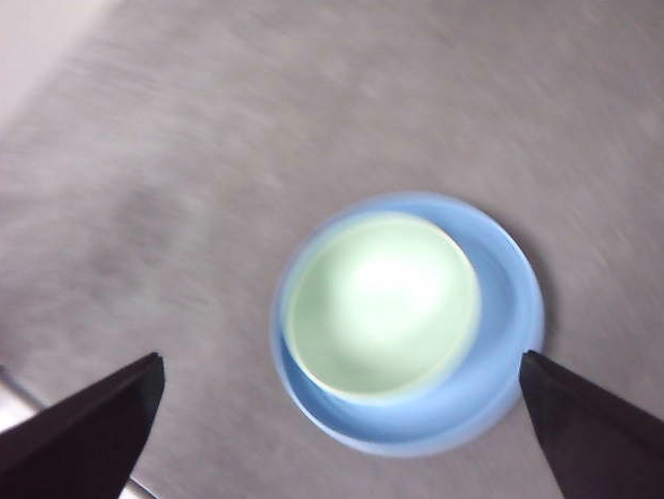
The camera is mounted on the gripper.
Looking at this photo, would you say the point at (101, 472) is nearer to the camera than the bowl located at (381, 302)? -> Yes
